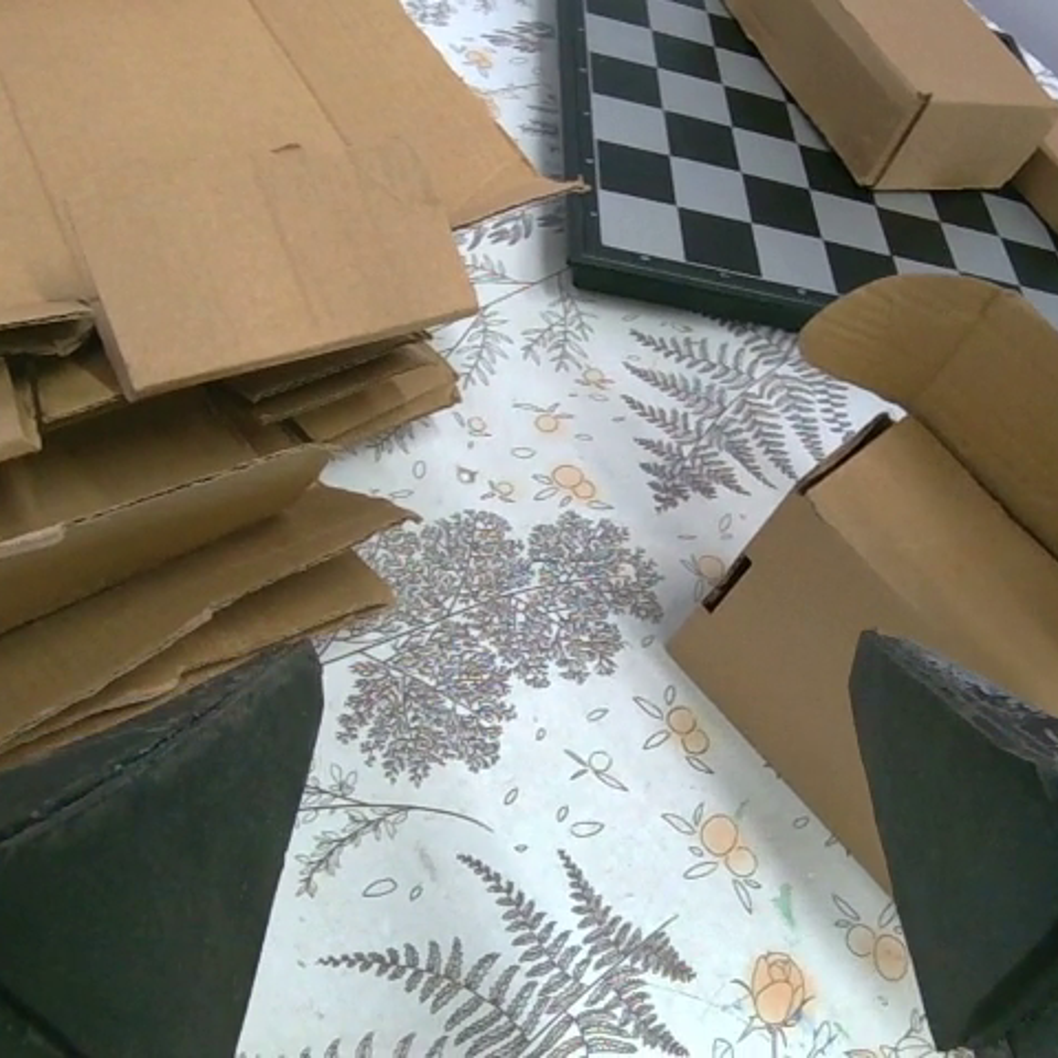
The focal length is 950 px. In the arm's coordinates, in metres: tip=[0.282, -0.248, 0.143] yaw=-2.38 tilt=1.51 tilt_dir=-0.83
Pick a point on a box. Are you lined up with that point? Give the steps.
Box: at (1003, 552)
Going straight down, the gripper lands at: (444, 890)
Gap right in the picture ≈ 0.125 m
Gap up in the picture ≈ 0.070 m
Picture right, in the arm's axes = (cos(yaw), sin(yaw)) = (cos(-2.38), sin(-2.38)) = (-0.724, -0.690)
Picture up, in the arm's axes = (-sin(yaw), cos(yaw)) = (0.690, -0.724)
Move = gap right · picture right + gap up · picture up = 0.125 · (-0.724, -0.690) + 0.070 · (0.690, -0.724) = (-0.042, -0.137) m
New position = tip + move = (0.282, -0.248) + (-0.042, -0.137) = (0.240, -0.385) m
Distance to move = √((-0.042)² + (-0.137)²) = 0.143 m
Lined up (within 0.02 m)? 0.143 ≥ 0.02, so no
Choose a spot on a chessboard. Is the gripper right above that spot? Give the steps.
Chessboard: at (761, 177)
Going straight down, the gripper lands at: (444, 890)
Gap right in the picture ≈ 0.114 m
Gap up in the picture ≈ 0.325 m
Picture right, in the arm's axes = (cos(yaw), sin(yaw)) = (cos(-2.38), sin(-2.38)) = (-0.724, -0.690)
Picture up, in the arm's axes = (-sin(yaw), cos(yaw)) = (0.690, -0.724)
Move = gap right · picture right + gap up · picture up = 0.114 · (-0.724, -0.690) + 0.325 · (0.690, -0.724) = (0.142, -0.314) m
New position = tip + move = (0.282, -0.248) + (0.142, -0.314) = (0.424, -0.562) m
Distance to move = √(0.142² + (-0.314)²) = 0.345 m
Lined up (within 0.02 m)? 0.345 ≥ 0.02, so no
